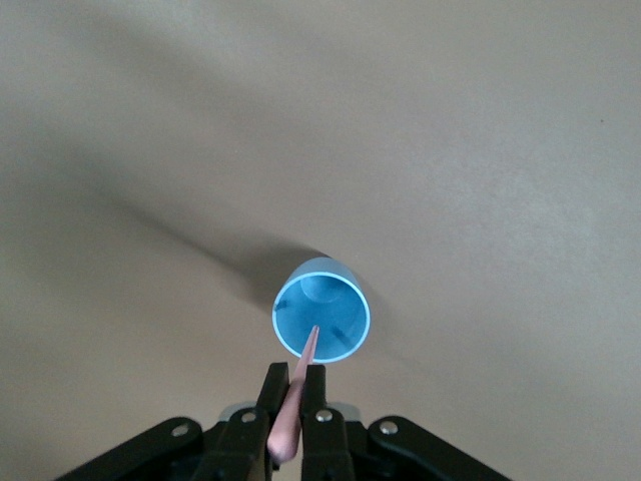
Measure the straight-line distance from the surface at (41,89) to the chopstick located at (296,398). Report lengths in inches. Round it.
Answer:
I'd say 17 inches.
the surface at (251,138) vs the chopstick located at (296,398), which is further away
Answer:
The surface at (251,138) lies farther out.
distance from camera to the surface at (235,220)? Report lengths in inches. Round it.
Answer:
I'd estimate 16 inches.
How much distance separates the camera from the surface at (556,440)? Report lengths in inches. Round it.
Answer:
I'd say 18 inches.
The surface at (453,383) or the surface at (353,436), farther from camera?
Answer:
Probably the surface at (453,383).
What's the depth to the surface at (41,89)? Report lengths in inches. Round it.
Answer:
The camera is 15 inches from the surface at (41,89).
